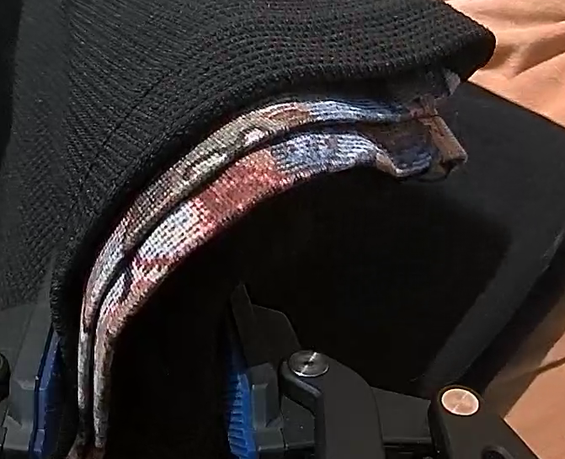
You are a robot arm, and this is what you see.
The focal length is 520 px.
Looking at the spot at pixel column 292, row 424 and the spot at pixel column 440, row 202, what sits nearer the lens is the spot at pixel column 292, row 424.
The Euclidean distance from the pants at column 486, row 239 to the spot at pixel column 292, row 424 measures 11.9 centimeters.
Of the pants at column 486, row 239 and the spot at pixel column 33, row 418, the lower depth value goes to the spot at pixel column 33, row 418.
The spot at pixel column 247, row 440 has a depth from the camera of 7.6 centimeters.
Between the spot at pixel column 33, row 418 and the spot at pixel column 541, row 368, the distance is 17.1 centimeters.
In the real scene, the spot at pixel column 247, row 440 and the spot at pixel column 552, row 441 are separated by 13.9 centimeters, point to point.
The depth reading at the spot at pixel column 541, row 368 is 17.6 centimeters.
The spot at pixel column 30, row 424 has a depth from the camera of 6.8 centimeters.
